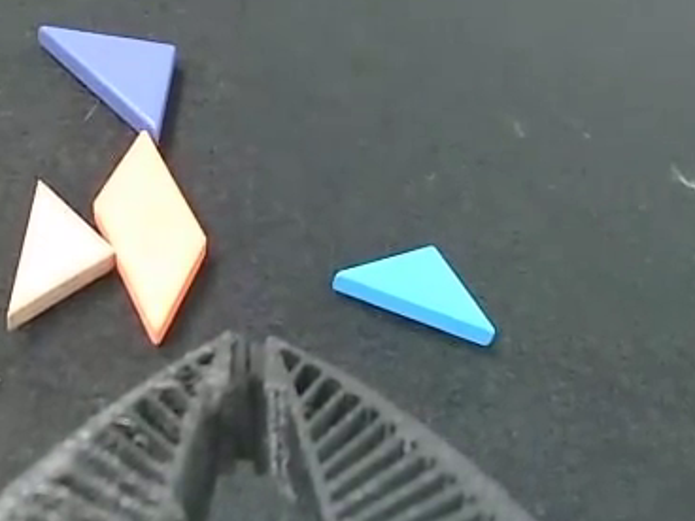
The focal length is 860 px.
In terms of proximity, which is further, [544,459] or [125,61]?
[125,61]

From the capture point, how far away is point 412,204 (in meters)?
0.29

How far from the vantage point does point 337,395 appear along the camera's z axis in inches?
4.66

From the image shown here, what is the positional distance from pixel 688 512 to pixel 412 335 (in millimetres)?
86

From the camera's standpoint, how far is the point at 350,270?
0.828ft

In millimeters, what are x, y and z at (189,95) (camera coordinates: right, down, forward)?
(-56, -59, 301)

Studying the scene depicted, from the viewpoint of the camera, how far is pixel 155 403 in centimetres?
11.6

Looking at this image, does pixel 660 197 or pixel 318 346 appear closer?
pixel 318 346

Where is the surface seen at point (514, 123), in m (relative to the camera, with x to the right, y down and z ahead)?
(0.064, -0.053, 0.332)

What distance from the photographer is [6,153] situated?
26.0 centimetres

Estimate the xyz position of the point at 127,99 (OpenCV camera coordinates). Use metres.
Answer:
(-0.073, -0.054, 0.281)

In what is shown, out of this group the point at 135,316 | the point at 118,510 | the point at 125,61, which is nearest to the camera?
the point at 118,510

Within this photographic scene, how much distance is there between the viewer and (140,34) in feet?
1.04

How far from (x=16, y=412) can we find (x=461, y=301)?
0.411ft

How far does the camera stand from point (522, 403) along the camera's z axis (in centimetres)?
24.7

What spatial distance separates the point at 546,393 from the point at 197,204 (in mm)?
119

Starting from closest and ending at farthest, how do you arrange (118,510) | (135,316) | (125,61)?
1. (118,510)
2. (135,316)
3. (125,61)

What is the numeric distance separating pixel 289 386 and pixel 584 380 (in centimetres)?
15.8

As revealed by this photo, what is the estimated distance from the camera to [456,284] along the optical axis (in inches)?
10.07

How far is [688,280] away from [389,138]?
0.11m

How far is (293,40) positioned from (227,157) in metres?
0.08

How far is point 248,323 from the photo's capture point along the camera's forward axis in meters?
0.24

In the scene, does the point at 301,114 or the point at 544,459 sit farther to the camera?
the point at 301,114
